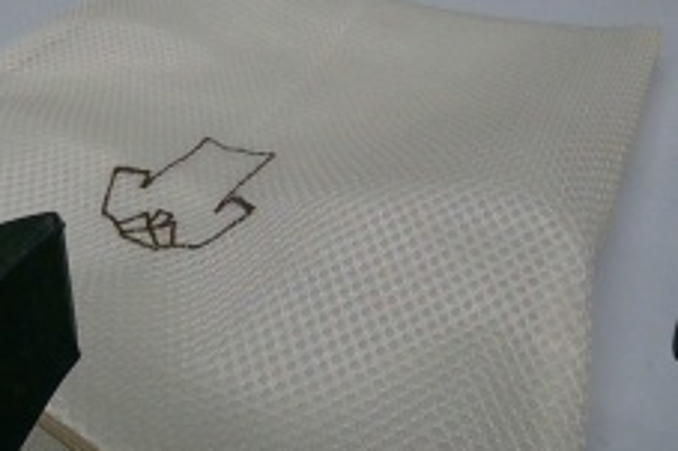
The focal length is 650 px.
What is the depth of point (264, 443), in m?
0.17
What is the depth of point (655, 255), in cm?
21.7
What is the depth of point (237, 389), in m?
0.18
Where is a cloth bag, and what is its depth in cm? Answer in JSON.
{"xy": [324, 159], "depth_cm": 25.4}
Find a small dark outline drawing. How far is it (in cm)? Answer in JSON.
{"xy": [147, 228], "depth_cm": 22.6}
